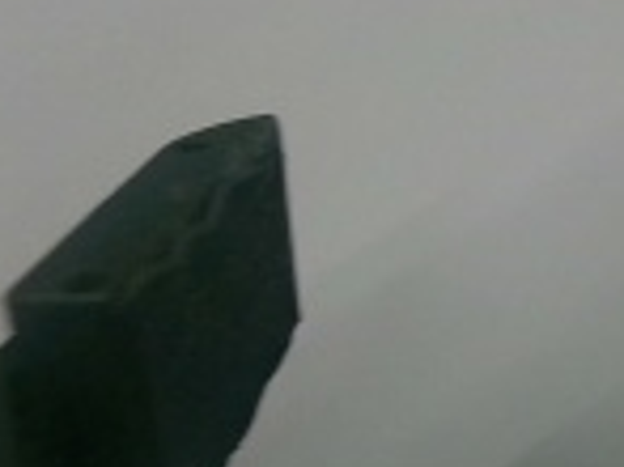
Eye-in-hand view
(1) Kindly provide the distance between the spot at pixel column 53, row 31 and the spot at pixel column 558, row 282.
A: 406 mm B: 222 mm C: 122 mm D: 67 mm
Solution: C
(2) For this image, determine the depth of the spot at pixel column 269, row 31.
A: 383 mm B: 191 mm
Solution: B
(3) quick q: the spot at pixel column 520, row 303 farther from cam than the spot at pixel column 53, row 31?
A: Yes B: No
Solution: B
